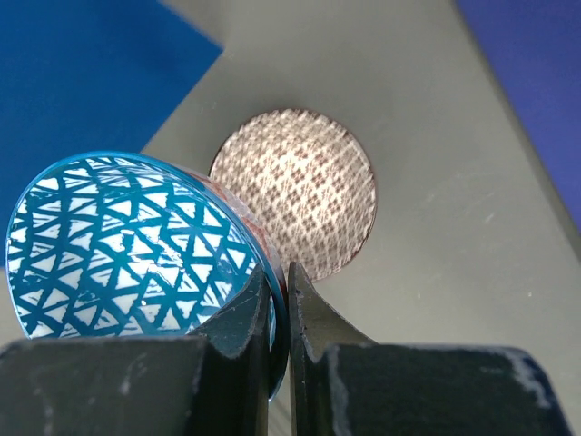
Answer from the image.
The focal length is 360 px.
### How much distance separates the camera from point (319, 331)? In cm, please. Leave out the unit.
7.9

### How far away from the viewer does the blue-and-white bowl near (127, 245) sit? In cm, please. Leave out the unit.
16.6

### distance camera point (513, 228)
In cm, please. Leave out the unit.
26.1

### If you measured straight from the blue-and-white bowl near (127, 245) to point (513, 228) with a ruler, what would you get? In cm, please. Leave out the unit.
26.0

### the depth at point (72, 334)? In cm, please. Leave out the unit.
15.8

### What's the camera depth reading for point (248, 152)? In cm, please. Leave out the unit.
23.9

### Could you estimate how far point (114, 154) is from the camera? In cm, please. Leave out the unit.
11.3

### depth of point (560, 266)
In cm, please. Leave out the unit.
25.7

